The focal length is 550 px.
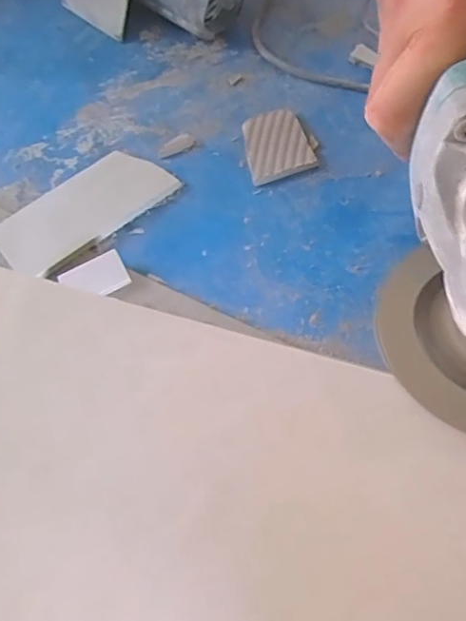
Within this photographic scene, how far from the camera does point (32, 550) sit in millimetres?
231

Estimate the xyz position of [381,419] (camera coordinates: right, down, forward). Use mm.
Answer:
(58, 42, 208)

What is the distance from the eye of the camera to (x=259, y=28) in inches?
22.53

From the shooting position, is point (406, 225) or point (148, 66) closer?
point (406, 225)

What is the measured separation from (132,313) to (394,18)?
16.0cm

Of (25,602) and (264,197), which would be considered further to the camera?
(264,197)

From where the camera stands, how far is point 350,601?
19.8 centimetres

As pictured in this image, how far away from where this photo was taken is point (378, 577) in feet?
0.648

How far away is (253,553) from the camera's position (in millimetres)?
209

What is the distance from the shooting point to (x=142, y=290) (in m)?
0.464

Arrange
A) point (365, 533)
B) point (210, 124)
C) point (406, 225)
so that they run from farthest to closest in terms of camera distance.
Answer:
1. point (210, 124)
2. point (406, 225)
3. point (365, 533)

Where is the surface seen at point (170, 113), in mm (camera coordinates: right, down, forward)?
(-61, -196, 543)

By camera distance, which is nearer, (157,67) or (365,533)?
(365,533)

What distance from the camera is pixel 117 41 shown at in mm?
586

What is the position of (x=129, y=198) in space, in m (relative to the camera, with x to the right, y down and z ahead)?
(-0.092, -0.102, 0.499)

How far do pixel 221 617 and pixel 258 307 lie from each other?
273mm

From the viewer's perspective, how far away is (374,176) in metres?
0.490

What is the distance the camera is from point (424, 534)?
7.71 inches

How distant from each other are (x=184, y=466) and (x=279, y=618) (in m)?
0.065

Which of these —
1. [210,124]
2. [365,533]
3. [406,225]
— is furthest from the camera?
[210,124]

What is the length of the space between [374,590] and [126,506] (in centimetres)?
10.1

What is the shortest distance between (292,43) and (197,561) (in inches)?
20.28

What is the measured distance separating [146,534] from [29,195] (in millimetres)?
394
